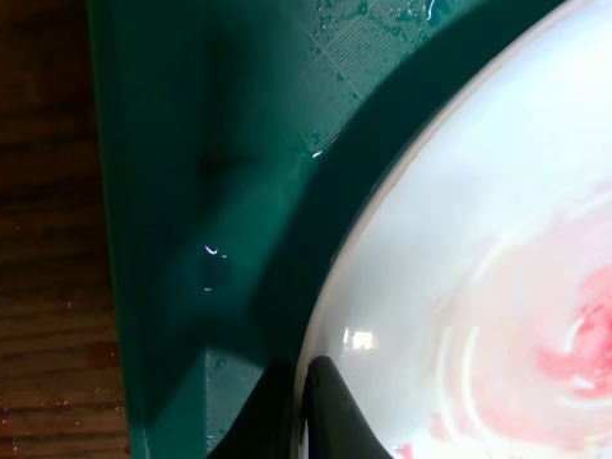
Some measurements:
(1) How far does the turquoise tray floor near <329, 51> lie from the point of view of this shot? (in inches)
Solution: 3.0 inches
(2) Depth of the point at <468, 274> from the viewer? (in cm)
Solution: 9.6 centimetres
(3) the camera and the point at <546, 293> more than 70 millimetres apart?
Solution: yes
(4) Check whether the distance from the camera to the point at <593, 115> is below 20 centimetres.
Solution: yes
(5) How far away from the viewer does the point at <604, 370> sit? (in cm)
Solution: 11.3 centimetres
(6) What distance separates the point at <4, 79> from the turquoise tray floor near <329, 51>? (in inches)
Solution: 2.3 inches
